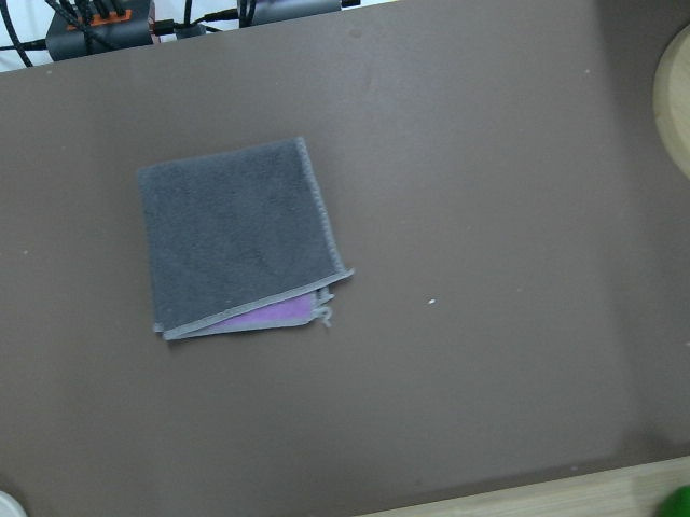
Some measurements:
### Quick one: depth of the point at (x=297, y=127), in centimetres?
Looks like 36.5 cm.

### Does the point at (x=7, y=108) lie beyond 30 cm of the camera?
yes

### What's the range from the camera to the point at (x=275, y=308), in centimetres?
Maybe 34.4 cm.

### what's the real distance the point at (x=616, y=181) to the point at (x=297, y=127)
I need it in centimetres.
It comes to 23.5 cm.

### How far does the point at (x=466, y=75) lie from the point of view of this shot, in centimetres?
The camera is 37.0 cm from the point at (x=466, y=75).

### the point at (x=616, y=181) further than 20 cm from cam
yes

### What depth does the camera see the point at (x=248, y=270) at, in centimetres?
It's about 34.4 cm away.

